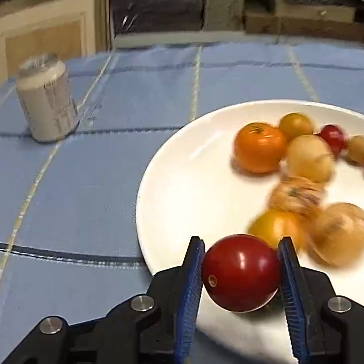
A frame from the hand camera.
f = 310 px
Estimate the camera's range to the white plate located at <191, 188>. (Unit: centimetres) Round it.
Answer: 25
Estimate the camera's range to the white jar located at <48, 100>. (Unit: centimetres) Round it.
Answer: 31
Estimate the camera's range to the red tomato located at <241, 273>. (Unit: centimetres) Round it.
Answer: 10
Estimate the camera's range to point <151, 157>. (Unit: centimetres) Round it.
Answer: 31
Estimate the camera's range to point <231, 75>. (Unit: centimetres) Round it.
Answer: 42
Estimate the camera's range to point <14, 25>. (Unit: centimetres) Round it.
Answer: 106
